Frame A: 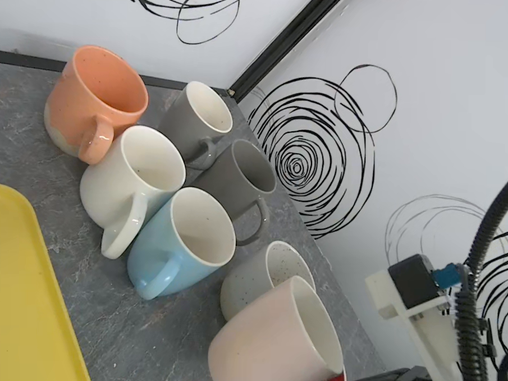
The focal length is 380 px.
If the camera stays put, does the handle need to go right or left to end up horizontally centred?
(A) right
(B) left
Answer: A
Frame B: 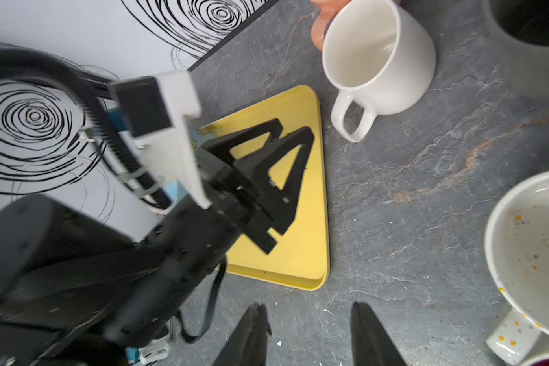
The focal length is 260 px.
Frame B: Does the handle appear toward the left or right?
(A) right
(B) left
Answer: A
